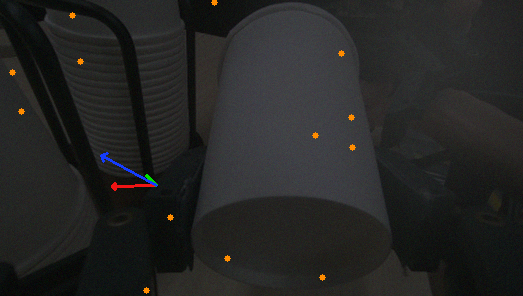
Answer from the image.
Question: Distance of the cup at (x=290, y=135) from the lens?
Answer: About 6.6 cm

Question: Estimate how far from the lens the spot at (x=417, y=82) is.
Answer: About 12.5 cm

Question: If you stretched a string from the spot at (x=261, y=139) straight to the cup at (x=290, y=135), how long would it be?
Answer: About 0.7 cm

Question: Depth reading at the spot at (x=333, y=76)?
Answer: About 8.3 cm

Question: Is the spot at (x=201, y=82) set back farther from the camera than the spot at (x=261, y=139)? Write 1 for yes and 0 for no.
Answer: 1

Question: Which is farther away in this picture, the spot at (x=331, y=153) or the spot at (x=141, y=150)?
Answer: The spot at (x=141, y=150)

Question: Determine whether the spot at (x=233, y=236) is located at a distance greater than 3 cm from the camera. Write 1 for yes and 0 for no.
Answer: 1

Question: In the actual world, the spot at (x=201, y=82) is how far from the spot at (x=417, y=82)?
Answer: About 28.1 cm

